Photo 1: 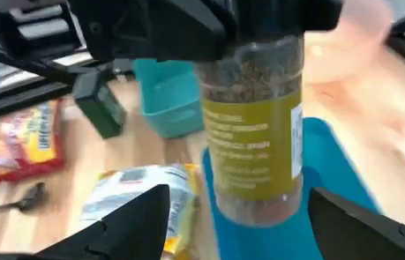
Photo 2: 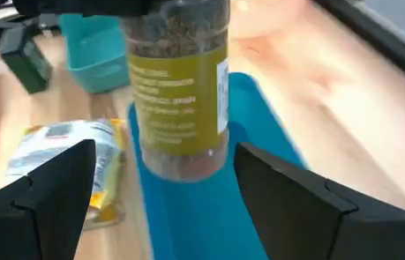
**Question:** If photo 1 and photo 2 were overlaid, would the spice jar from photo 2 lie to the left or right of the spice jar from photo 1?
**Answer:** left

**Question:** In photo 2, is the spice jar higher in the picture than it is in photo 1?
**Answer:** yes

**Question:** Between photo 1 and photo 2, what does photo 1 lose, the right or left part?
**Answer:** right

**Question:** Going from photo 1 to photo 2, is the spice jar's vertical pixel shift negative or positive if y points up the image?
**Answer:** positive

